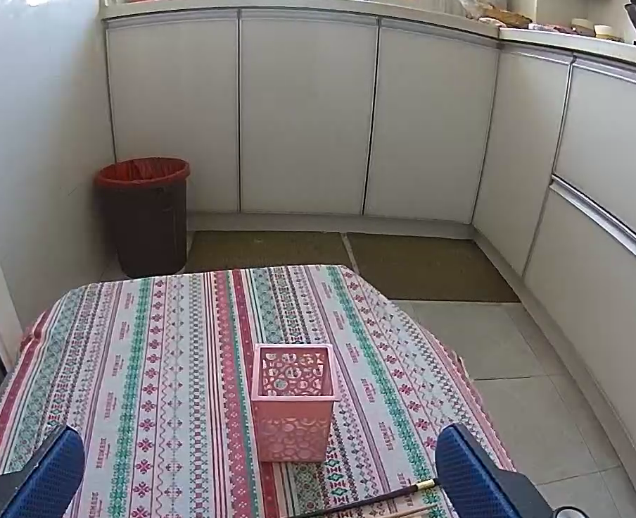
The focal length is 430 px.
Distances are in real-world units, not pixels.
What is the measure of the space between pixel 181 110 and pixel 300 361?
3.391 feet

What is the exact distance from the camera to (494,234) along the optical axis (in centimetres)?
133.7

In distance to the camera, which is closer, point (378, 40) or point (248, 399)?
point (248, 399)

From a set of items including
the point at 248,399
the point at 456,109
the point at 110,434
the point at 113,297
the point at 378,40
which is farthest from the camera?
the point at 456,109

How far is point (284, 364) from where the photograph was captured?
16.89 inches

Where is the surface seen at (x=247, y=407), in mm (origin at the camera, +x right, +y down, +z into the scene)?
(-79, 168, 471)

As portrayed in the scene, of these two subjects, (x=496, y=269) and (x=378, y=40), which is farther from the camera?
(x=496, y=269)

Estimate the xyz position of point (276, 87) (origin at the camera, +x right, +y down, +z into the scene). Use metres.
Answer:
(-0.111, -0.509, 1.214)

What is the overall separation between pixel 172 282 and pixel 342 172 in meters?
0.825

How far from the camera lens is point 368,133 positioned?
1309mm

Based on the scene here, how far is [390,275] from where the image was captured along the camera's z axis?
128.1 cm

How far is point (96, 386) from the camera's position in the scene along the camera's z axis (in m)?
0.467

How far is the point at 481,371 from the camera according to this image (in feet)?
3.081

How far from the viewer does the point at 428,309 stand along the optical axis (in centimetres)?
115.1

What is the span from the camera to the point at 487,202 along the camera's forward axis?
136.6 centimetres

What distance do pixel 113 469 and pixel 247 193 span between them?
3.581 ft

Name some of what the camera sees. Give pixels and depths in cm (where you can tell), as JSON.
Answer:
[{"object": "red liner", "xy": [145, 171]}, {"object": "patterned tablecloth", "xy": [150, 414], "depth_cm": 44.3}, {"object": "pink perforated holder", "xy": [293, 401], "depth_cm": 36.0}]

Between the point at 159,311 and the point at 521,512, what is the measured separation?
1.987 feet
